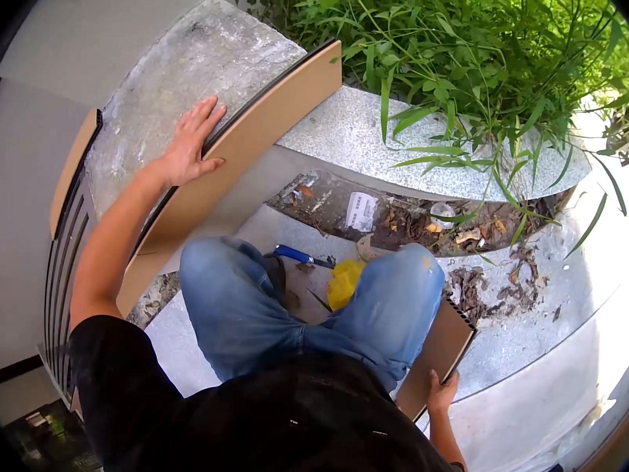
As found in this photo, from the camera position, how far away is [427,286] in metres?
0.492

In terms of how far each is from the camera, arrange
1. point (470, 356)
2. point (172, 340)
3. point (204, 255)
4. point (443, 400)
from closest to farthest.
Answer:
point (204, 255) < point (443, 400) < point (470, 356) < point (172, 340)

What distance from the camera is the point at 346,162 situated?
505 millimetres

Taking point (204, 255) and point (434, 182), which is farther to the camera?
point (434, 182)

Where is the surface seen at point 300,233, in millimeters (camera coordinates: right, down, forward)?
(-49, -10, 848)

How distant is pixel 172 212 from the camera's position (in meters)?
0.440

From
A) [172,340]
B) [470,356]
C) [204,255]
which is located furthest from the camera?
[172,340]

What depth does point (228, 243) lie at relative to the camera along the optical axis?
476 millimetres

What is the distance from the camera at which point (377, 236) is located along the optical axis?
82.9 centimetres

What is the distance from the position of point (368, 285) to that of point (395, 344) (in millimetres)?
158

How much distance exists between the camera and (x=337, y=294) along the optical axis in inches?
28.83

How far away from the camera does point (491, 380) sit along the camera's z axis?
74.1 centimetres

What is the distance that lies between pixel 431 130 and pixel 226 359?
2.137ft

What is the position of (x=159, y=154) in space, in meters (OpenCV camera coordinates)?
(-0.328, -0.171, 0.418)

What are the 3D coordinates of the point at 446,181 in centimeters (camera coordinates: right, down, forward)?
(28.6, -12.0, 46.7)

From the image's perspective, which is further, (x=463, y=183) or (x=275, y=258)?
(x=275, y=258)

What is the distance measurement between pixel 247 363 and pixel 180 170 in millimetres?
373

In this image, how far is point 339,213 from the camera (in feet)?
2.879

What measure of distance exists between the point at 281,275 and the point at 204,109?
0.593m

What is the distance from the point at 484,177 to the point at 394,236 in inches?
16.46

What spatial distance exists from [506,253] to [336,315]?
709 mm

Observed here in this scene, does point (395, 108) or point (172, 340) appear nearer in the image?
point (395, 108)

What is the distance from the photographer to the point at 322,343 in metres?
0.484
